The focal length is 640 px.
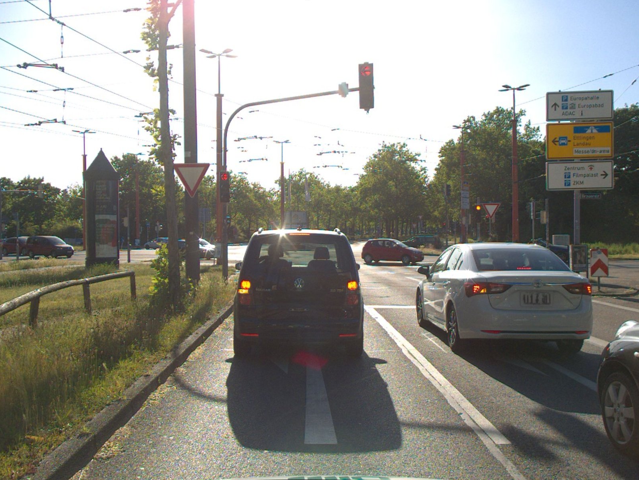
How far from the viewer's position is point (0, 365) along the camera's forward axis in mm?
4941

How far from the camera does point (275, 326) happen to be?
7.93m

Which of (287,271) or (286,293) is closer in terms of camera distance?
(286,293)

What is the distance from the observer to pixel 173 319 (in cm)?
1052

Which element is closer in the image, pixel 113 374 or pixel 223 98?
pixel 113 374

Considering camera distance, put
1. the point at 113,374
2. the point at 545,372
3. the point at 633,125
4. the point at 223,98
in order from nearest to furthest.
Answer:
the point at 113,374 < the point at 545,372 < the point at 223,98 < the point at 633,125

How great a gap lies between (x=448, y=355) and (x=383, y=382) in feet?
6.30

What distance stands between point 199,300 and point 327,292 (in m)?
5.60

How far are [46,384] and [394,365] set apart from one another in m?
4.01

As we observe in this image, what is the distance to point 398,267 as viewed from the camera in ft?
117

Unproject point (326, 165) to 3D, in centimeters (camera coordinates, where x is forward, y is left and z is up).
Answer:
(3679, -42, 407)

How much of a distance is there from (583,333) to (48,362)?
635cm

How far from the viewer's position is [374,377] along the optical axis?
289 inches

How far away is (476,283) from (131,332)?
4.55m

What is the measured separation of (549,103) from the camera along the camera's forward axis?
22622 mm

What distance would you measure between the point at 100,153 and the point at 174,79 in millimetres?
19348

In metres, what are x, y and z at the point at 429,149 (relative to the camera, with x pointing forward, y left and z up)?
(38.02, -6.43, 5.06)

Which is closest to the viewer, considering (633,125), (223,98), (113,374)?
(113,374)

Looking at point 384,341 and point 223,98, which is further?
point 223,98

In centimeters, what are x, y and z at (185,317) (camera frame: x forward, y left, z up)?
(1104, 231, -127)

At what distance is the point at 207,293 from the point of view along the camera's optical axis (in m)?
13.9

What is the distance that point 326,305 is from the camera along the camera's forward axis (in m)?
8.07

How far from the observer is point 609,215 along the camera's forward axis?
66966mm
